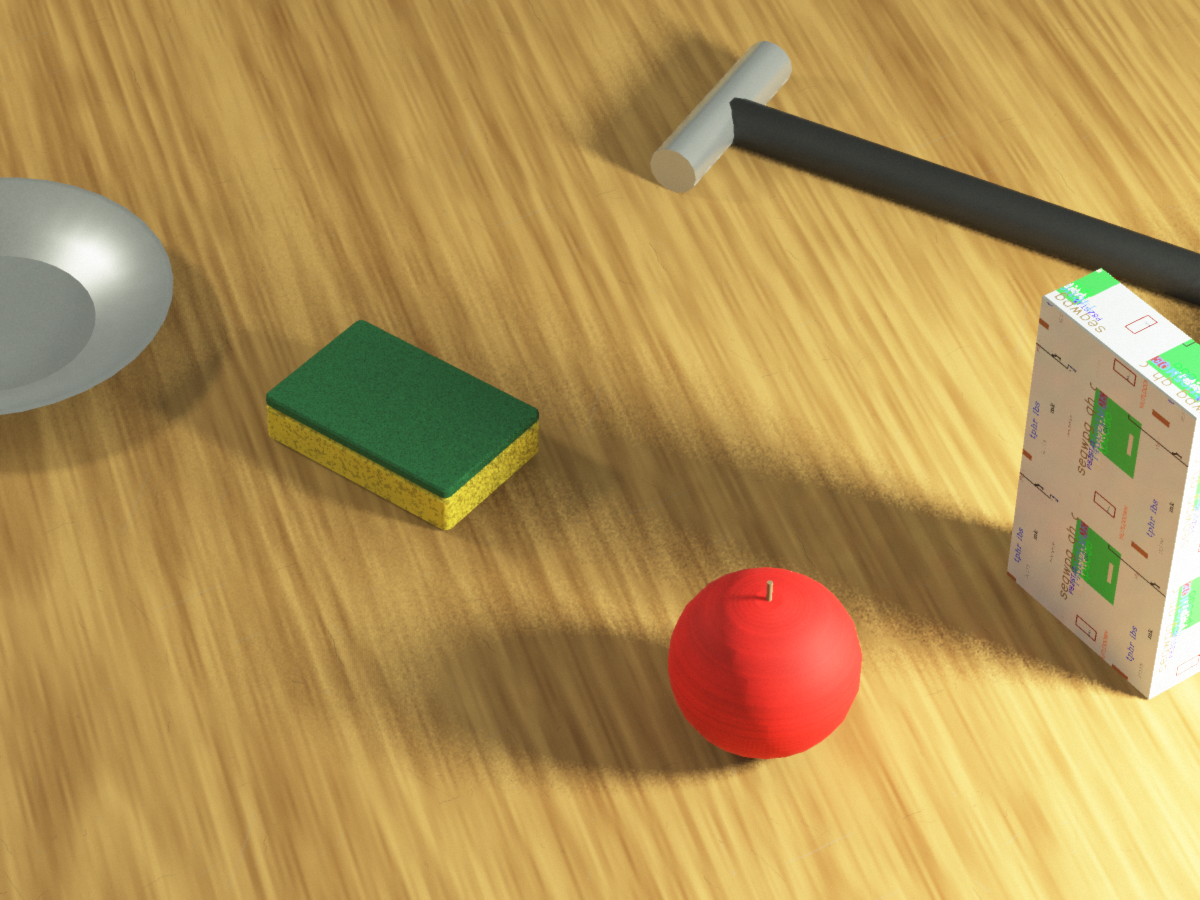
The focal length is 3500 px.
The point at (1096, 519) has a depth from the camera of 1.54 meters.
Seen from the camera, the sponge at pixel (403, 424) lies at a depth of 1.65 meters.
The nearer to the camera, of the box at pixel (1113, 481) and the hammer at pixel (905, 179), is the box.
